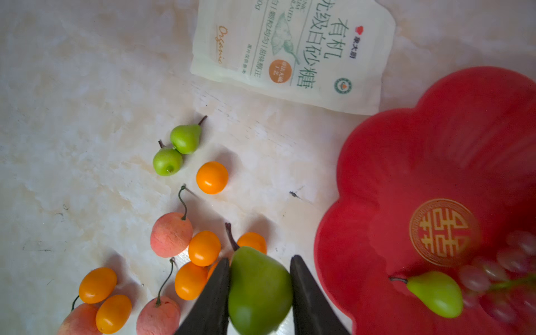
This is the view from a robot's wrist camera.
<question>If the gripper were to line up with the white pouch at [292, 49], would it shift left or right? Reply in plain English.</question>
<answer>With respect to the fingers, the white pouch at [292, 49] is located on the right.</answer>
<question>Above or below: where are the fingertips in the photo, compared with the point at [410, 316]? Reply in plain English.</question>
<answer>The fingertips appear above the point at [410, 316] in the photo.</answer>
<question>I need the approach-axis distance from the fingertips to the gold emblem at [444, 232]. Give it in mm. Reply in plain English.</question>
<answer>The approach-axis offset between the TCP and the gold emblem at [444, 232] is 68 mm.</answer>
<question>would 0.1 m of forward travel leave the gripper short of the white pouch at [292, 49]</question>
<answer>yes</answer>
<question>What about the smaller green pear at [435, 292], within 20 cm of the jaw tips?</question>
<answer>yes</answer>
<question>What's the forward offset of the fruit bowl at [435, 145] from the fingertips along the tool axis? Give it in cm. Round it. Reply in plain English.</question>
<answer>The approach depth from the fingertips to the fruit bowl at [435, 145] is about 10 cm.</answer>
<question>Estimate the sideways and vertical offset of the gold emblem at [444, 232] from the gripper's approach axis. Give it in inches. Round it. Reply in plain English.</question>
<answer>The sideways and vertical offset from the gripper's axis to the gold emblem at [444, 232] is 7 in to the right and 2 in down.</answer>
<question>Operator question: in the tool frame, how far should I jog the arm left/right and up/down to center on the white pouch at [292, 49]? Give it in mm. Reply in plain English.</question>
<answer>The in-plane displacement from the gripper axis to the white pouch at [292, 49] amounts to 38 mm to the right and 96 mm up.</answer>
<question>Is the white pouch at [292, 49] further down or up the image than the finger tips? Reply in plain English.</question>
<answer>In the image, the white pouch at [292, 49] appears further up.</answer>
